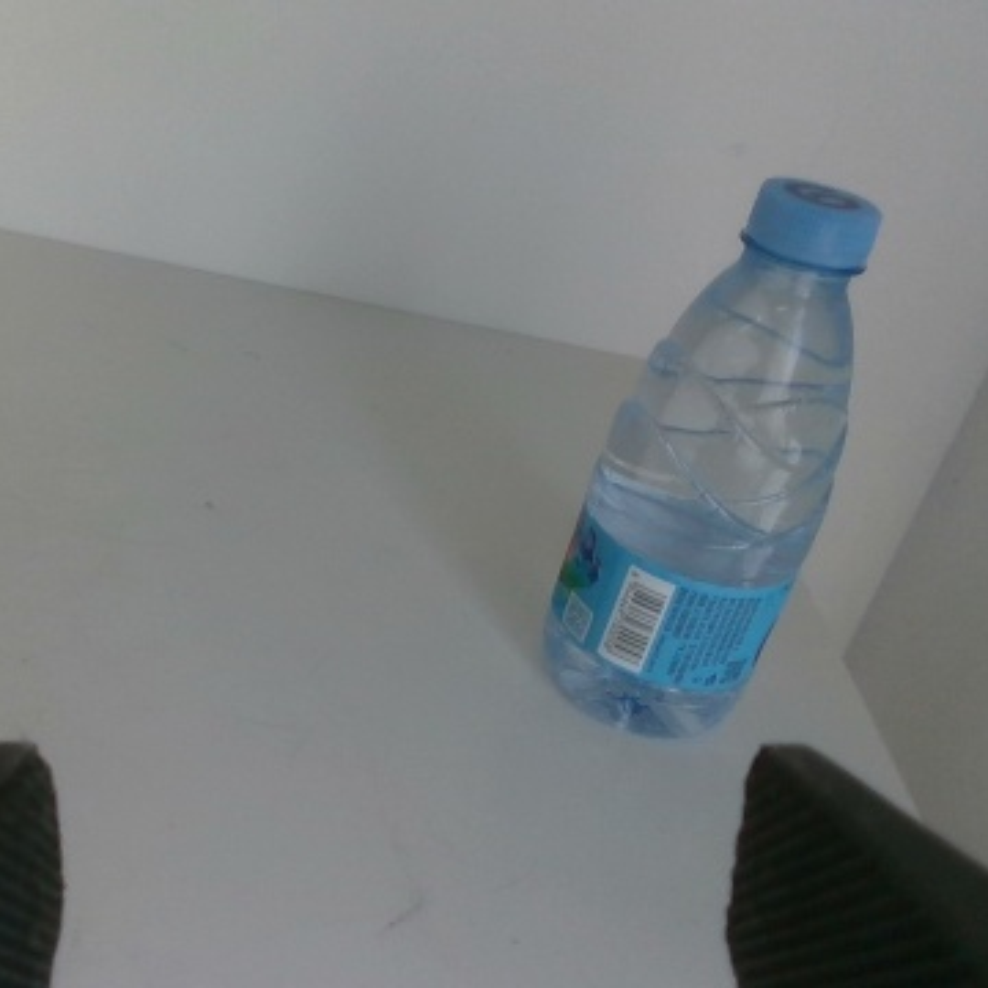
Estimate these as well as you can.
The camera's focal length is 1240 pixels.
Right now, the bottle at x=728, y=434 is 9.9 in from the gripper tips.
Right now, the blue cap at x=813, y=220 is 9.8 in from the gripper tips.
